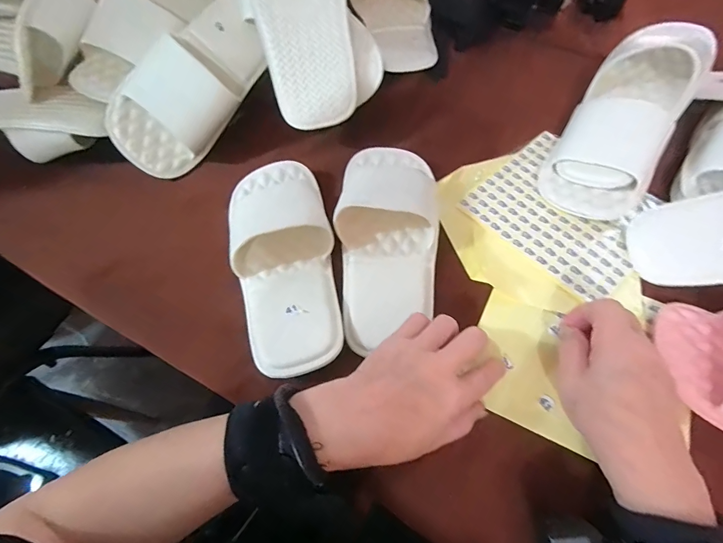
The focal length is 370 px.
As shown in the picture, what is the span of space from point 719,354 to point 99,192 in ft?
2.591

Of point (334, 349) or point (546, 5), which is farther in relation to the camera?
point (546, 5)

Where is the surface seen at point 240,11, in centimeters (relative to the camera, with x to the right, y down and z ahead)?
(-13.9, -29.8, 43.5)

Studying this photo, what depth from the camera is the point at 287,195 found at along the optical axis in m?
0.379

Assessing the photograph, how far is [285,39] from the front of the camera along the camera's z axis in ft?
1.332

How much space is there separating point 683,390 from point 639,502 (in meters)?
0.117

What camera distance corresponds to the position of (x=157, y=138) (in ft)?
1.404

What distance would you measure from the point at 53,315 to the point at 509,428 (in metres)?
0.943

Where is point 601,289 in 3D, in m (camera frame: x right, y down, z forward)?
(0.219, 0.017, 0.332)

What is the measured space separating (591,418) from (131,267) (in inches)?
16.67

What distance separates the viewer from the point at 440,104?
47.9 centimetres

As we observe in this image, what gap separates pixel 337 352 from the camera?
0.297 metres

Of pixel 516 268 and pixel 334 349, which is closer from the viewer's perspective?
pixel 334 349

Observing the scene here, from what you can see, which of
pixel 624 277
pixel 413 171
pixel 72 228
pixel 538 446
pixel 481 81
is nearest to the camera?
pixel 538 446

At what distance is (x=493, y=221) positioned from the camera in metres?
0.378

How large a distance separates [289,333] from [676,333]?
319 mm

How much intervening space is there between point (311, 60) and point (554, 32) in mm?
364

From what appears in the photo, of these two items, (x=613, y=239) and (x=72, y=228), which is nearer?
(x=613, y=239)

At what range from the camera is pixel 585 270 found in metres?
0.342

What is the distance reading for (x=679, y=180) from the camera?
1.220 ft

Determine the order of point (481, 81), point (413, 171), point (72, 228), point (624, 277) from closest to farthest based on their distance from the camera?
point (624, 277), point (413, 171), point (481, 81), point (72, 228)

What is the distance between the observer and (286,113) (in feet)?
1.352

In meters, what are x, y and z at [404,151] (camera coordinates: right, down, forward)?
(0.049, -0.134, 0.418)
